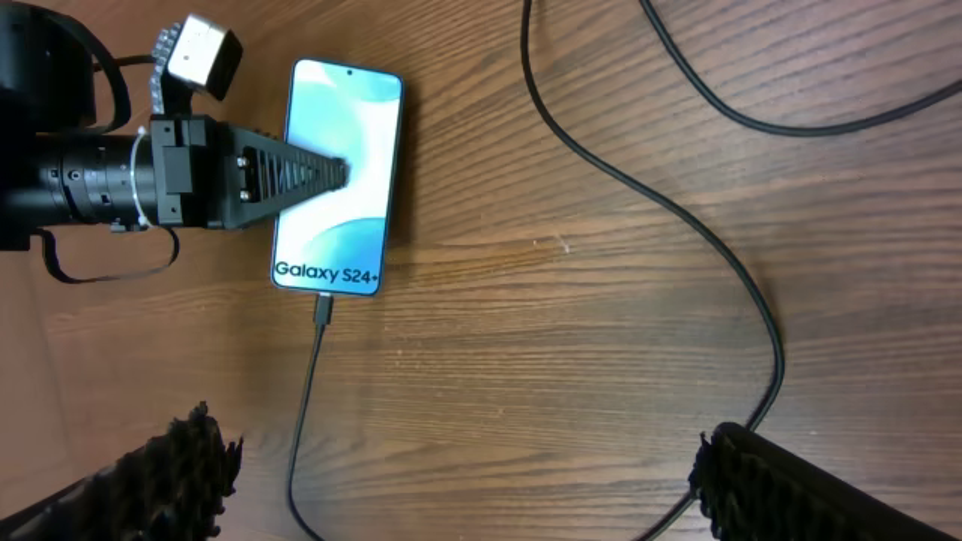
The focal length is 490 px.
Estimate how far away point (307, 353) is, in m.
0.47
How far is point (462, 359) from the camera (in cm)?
37.9
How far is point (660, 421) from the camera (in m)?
0.31
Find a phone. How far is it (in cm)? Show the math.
Location: (346, 102)
Edges: (326, 292), (349, 66)
Span in the image = √((349 − 326)² + (292 − 66)²) = 227 px
True span ≈ 15.9 cm
Depth = focal length × true span ÷ span in the image = 490 × 15.9 ÷ 227 = 34.3 cm
